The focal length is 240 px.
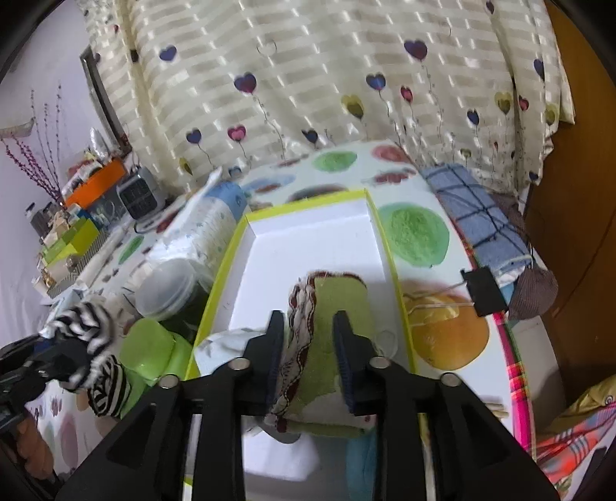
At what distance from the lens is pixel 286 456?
114mm

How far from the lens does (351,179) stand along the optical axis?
0.34 metres

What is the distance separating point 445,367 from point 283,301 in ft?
0.48

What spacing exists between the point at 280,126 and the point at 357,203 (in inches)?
17.58

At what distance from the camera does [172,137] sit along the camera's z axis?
540 mm

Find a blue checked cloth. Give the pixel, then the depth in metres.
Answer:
[477, 219], 0.439 metres

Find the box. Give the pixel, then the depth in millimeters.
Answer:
(308, 246), 256 millimeters

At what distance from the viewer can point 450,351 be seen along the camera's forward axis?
136 mm

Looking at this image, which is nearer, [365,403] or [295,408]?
[365,403]

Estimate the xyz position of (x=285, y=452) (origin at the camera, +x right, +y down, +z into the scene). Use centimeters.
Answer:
(-1.4, 12.7, 11.7)

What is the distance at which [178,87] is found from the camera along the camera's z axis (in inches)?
17.32

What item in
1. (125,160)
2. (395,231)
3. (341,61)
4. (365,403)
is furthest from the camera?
(125,160)

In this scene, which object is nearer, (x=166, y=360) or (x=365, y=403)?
(x=365, y=403)

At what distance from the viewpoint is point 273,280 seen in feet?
0.77

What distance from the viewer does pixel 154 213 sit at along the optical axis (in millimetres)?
523

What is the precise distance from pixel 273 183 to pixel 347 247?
0.24 metres

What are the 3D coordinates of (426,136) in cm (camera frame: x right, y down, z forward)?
(33.5, -34.1, 53.5)

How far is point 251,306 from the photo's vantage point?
21.8cm

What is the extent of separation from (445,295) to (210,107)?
65.6 cm
